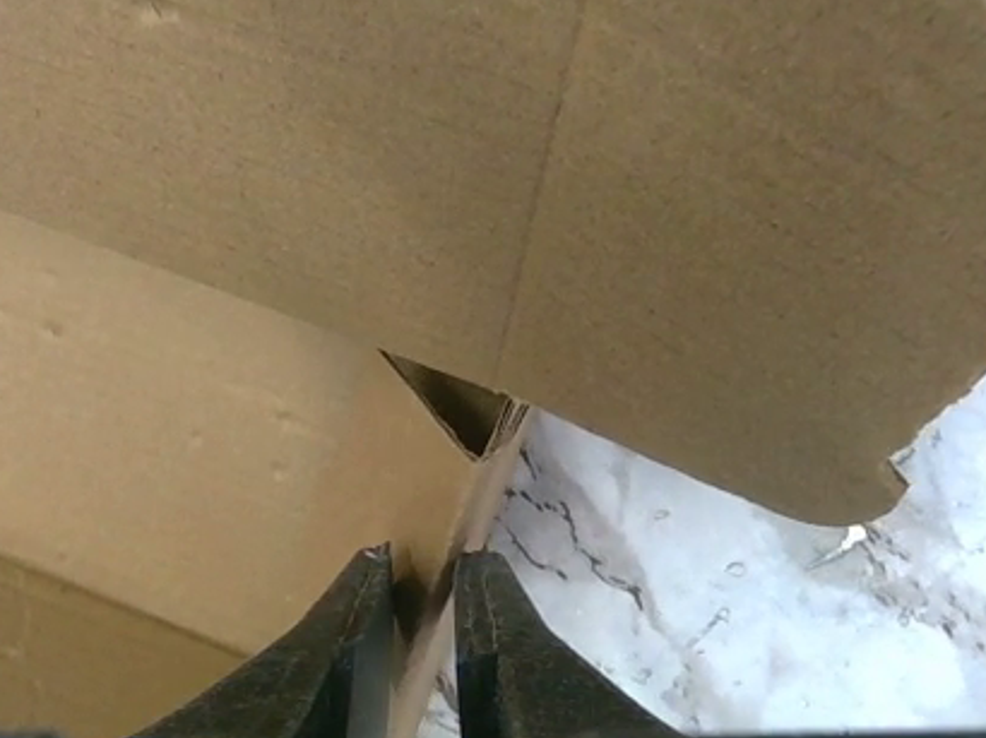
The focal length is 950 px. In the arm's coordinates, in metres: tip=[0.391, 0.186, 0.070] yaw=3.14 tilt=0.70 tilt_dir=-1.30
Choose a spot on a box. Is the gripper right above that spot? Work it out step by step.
Box: at (44, 477)
Going straight down, the gripper lands at: (425, 567)
Error right in the image ≈ -0.099 m
Error up in the image ≈ 0.001 m
Image right, in the arm's axes = (cos(yaw), sin(yaw)) = (cos(3.14), sin(3.14)) = (-1.000, 0.002)
Image up, in the arm's axes = (-sin(yaw), cos(yaw)) = (-0.002, -1.000)
Move = error right × image right + error up × image up = -0.099 × (-1.000, 0.002) + 0.001 × (-0.002, -1.000) = (0.099, -0.001) m
Goal = tip + move = (0.391, 0.186) + (0.099, -0.001) = (0.490, 0.185) m
Distance to move = √(0.099² + (-0.001)²) = 0.099 m
Lined up (within 0.02 m)? 0.099 ≥ 0.02, so no
